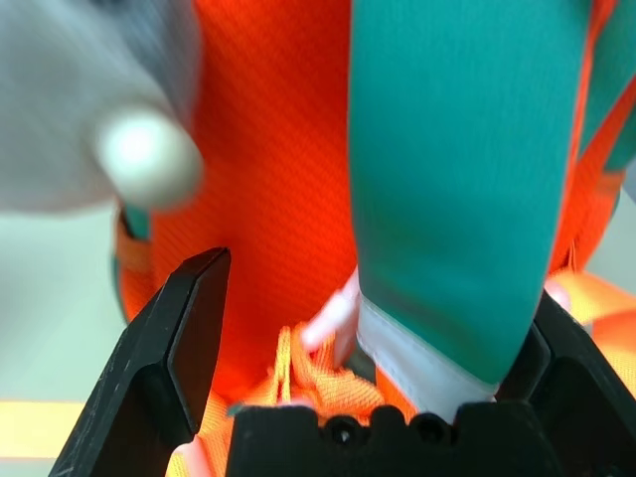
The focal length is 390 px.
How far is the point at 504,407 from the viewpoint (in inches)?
2.46

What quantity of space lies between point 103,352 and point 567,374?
21.8 centimetres

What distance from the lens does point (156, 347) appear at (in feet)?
0.247

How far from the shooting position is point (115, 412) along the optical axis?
6.2 centimetres

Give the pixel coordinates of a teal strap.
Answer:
(447,198)

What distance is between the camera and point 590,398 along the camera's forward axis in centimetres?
6.7

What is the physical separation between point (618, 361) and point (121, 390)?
0.929ft

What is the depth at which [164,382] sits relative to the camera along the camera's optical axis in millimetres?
73

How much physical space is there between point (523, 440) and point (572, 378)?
22 millimetres

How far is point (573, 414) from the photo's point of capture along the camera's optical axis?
0.071m

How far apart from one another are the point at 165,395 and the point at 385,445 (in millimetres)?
43

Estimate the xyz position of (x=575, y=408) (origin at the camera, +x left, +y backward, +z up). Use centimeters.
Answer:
(-4.9, -7.1, -3.1)

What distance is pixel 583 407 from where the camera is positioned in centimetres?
6.9

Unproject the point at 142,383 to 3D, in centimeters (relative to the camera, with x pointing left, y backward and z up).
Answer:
(3.1, -7.1, -2.7)

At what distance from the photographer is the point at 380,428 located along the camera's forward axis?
0.061 metres
